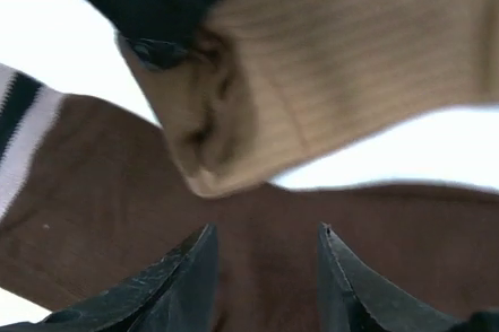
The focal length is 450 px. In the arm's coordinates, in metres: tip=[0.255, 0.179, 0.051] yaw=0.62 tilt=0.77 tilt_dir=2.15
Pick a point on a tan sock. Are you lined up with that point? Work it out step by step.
Tan sock: at (426, 12)
Going straight down, the gripper lands at: (265, 218)
Offset right in the image ≈ 0.066 m
Offset up in the image ≈ 0.083 m
Image right, in the arm's axes = (cos(yaw), sin(yaw)) = (cos(0.62), sin(0.62)) = (0.814, 0.581)
Image up, in the arm's axes = (-sin(yaw), cos(yaw)) = (-0.581, 0.814)
Move = offset right · image right + offset up · image up = 0.066 · (0.814, 0.581) + 0.083 · (-0.581, 0.814) = (0.006, 0.106) m
Goal = tip + move = (0.255, 0.179) + (0.006, 0.106) = (0.261, 0.285) m
Distance to move = √(0.006² + 0.106²) = 0.106 m
Lined up (within 0.02 m)? 0.106 ≥ 0.02, so no
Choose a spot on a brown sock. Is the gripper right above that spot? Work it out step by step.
Brown sock: at (104, 202)
Going straight down, the gripper lands at: (265, 218)
Offset right in the image ≈ -0.064 m
Offset up in the image ≈ 0.008 m
Image right, in the arm's axes = (cos(yaw), sin(yaw)) = (cos(0.62), sin(0.62)) = (0.814, 0.581)
Image up, in the arm's axes = (-sin(yaw), cos(yaw)) = (-0.581, 0.814)
Move = offset right · image right + offset up · image up = -0.064 · (0.814, 0.581) + 0.008 · (-0.581, 0.814) = (-0.057, -0.031) m
Goal = tip + move = (0.255, 0.179) + (-0.057, -0.031) = (0.198, 0.148) m
Distance to move = √((-0.057)² + (-0.031)²) = 0.065 m
Lined up (within 0.02 m)? 0.065 ≥ 0.02, so no
